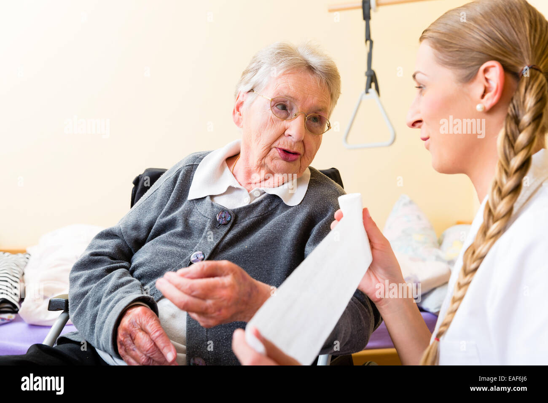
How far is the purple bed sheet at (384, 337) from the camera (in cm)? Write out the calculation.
Edge pixels: (369, 340), (436, 321)
True size ≈ 28.9 cm
Apparent size = √((436 - 369)² + (340 - 321)²) = 70 px
Focal length ≈ 460 px
Depth = focal length · true size / apparent size = 460 · 28.9 / 70 = 189.9 cm
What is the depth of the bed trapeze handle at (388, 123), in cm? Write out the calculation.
Edge pixels: (371, 87), (371, 148)
True size ≈ 23.5 cm
Apparent size = 148 - 87 = 61 px
Depth = focal length · true size / apparent size = 460 · 23.5 / 61 = 177.2 cm
